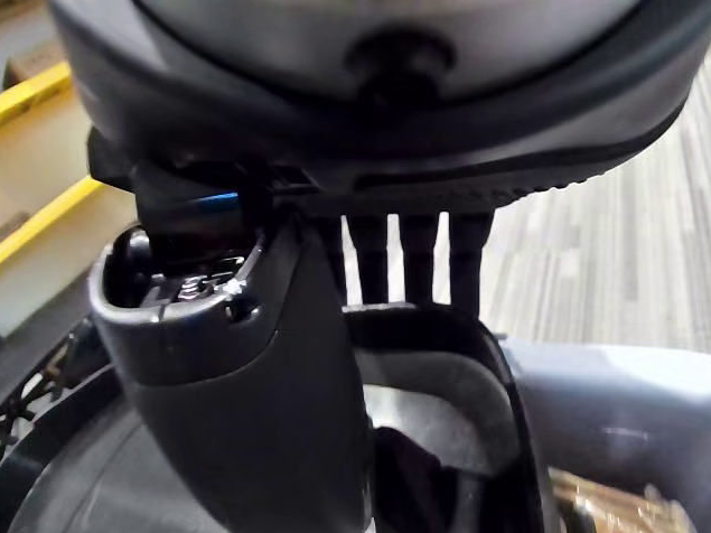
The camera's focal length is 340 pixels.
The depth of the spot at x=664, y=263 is 59.1 cm.
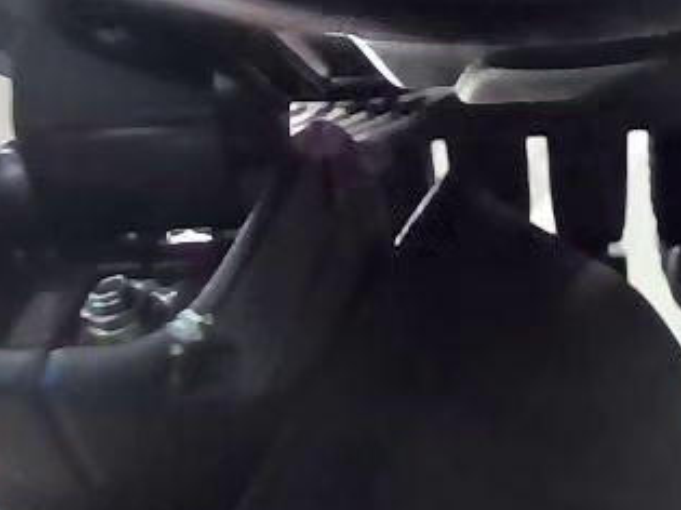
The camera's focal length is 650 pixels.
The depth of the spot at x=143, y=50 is 6.5 cm.
